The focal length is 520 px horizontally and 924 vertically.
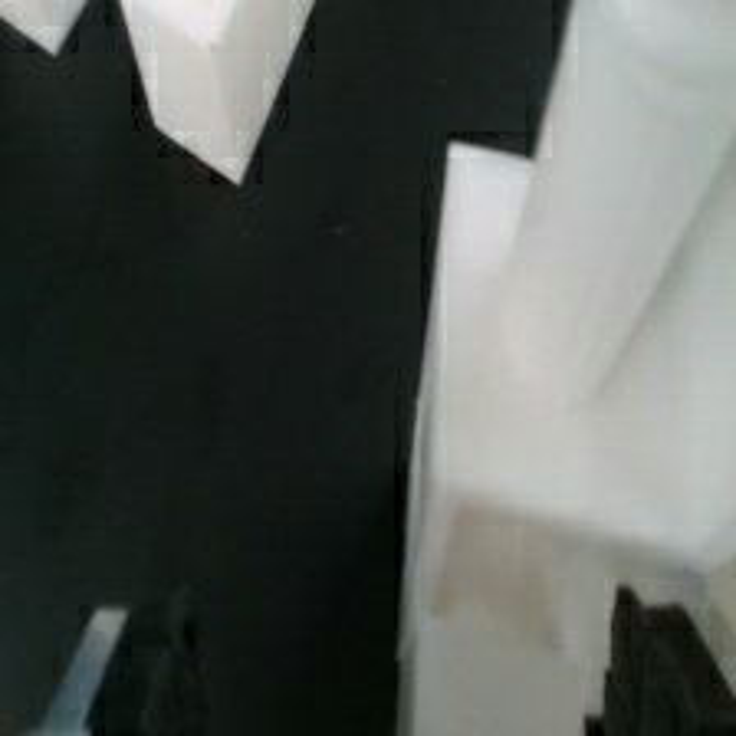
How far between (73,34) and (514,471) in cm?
17.6

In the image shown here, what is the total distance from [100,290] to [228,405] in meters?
0.04

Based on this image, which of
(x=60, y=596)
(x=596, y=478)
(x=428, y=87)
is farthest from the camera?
(x=428, y=87)

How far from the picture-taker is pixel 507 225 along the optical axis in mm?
71

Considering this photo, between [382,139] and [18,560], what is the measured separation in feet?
0.39

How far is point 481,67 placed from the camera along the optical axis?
17.5 centimetres

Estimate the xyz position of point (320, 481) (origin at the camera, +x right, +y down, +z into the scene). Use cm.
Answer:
(-1.4, 1.8, 13.6)

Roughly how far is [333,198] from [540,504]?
0.361ft

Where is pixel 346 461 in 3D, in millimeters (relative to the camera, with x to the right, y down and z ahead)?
(-7, 15, 137)

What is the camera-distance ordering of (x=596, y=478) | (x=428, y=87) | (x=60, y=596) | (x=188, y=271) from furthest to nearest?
(x=428, y=87)
(x=188, y=271)
(x=60, y=596)
(x=596, y=478)

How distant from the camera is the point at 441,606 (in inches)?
3.43

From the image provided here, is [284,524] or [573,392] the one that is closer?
[573,392]

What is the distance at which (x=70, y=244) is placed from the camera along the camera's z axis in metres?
0.15

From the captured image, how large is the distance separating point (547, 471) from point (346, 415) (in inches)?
3.31

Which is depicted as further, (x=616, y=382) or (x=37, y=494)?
(x=37, y=494)

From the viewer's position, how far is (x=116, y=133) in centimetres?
16.4

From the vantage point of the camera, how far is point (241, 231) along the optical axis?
0.509ft

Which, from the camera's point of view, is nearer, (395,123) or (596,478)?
(596,478)

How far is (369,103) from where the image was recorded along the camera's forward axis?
0.17 meters

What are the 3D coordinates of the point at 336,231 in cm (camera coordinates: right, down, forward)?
(-1.1, -2.2, 15.6)

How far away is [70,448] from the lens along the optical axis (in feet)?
0.45

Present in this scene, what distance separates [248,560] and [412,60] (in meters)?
0.11

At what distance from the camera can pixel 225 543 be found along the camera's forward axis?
0.13 meters
